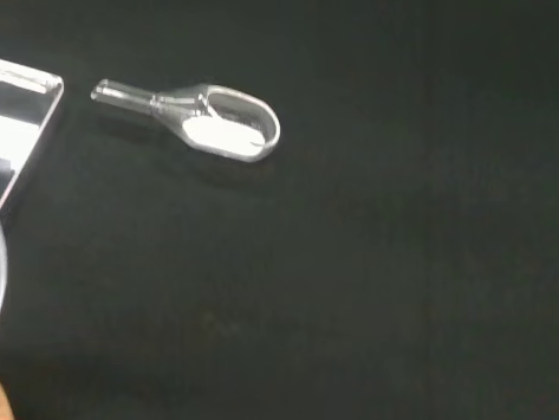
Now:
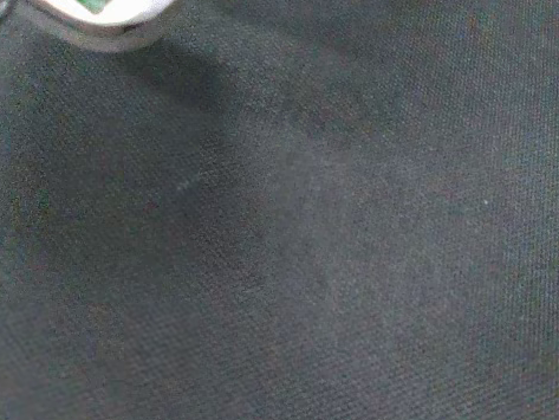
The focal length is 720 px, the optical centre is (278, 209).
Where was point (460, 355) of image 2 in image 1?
[296, 288]
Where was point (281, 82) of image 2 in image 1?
[237, 208]
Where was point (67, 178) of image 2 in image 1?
[176, 245]
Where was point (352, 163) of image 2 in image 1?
[262, 233]
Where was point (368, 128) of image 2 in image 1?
[267, 221]
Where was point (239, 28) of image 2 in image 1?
[222, 191]
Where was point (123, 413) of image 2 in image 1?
[201, 307]
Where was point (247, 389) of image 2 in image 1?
[234, 300]
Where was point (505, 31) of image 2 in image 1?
[315, 181]
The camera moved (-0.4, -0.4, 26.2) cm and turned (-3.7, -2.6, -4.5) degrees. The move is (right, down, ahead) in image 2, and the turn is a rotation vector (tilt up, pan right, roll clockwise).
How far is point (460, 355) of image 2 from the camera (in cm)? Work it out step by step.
Same point in image 1: (296, 288)
Lens distortion: small
Without the rotation = (296, 288) rotated by (3.7, 2.6, 4.5) degrees = (324, 244)
Shift in x = 324 − 460 = -136 px
Pixels from centre = 324 − 278 = 46 px
Depth = (focal length × move right − pixels from centre × move ahead) ÷ shift = (720 × (-0.4) − 46 × 26.2) ÷ (-136) = (-288 − 1205.2) ÷ (-136) = -1493.2 ÷ (-136) = 11.0 cm
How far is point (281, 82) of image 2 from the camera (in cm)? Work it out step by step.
Same point in image 1: (237, 208)
Lens distortion: small
Without the rotation = (237, 208) rotated by (3.7, 2.6, 4.5) degrees = (272, 160)
Shift in y = 160 − 82 = 78 px
Pixels from centre = 160 − 209 = -49 px
Depth = (focal length × move down − pixels from centre × move ahead) ÷ shift = (720 × (-0.4) − (-49) × 26.2) ÷ 78 = (-288 − (-1283.8)) ÷ 78 = 995.8 ÷ 78 = 12.8 cm
